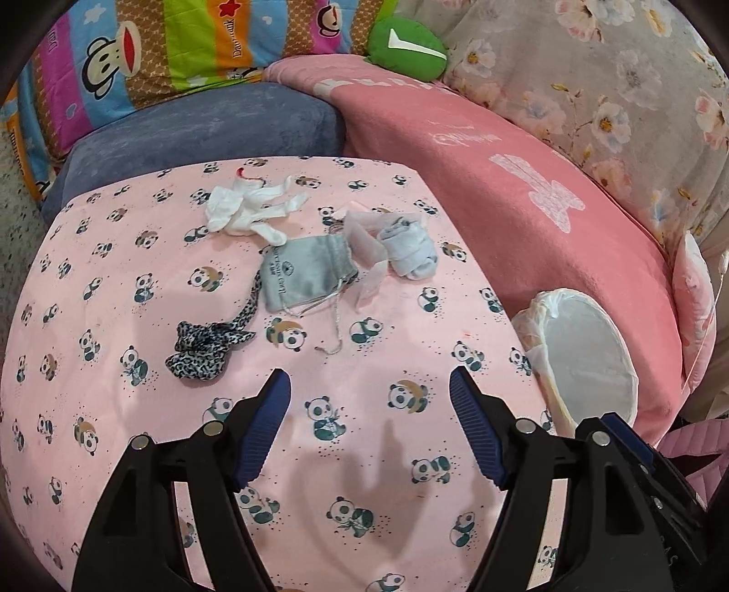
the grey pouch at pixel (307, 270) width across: 8.8 centimetres
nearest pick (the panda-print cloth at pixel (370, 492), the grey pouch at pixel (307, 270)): the panda-print cloth
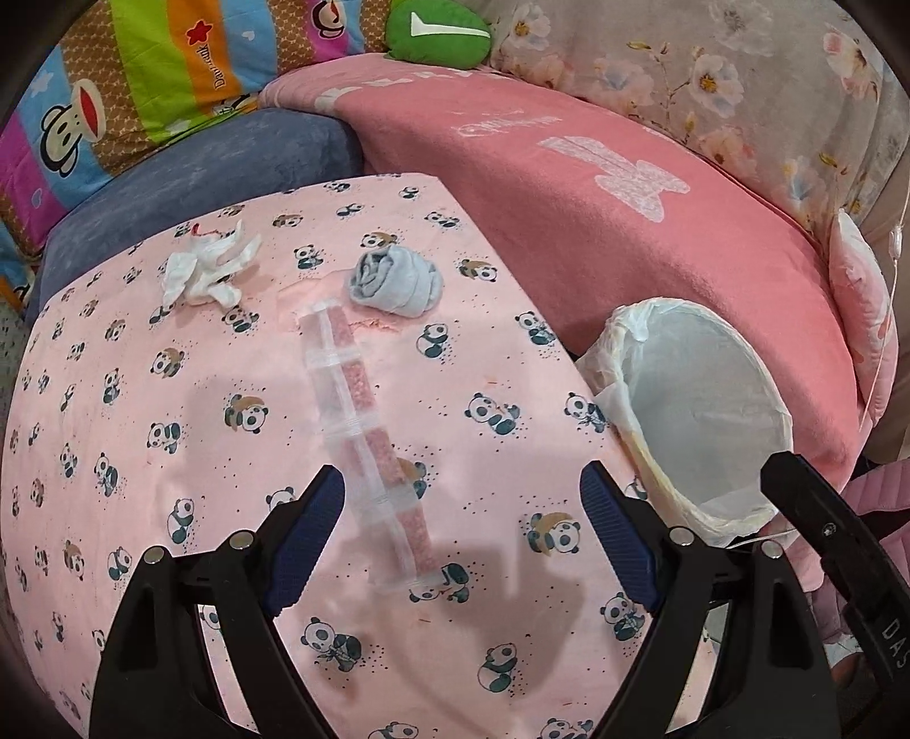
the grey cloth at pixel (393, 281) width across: 6.7 centimetres
